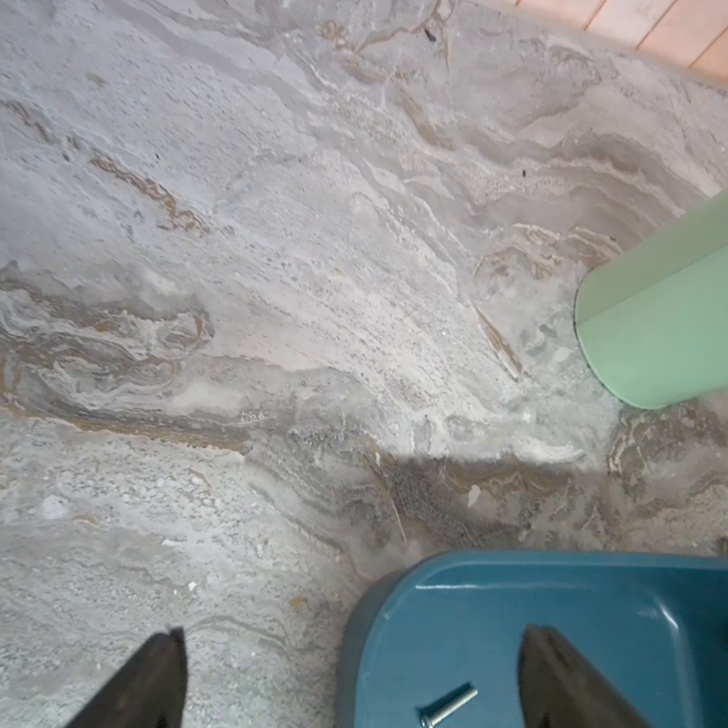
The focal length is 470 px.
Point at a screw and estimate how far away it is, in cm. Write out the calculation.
Location: (460, 700)
Edges: (423, 727), (471, 686)
Size in the image = sqrt((471 - 423)^2 + (727 - 686)^2) = 63 px
True size: about 3.0 cm
Distance = focal length * true size / size in the image = 470 * 3.0 / 63 = 22.4 cm
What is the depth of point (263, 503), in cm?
23.9
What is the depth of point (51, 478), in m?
0.215
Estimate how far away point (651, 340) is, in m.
0.275
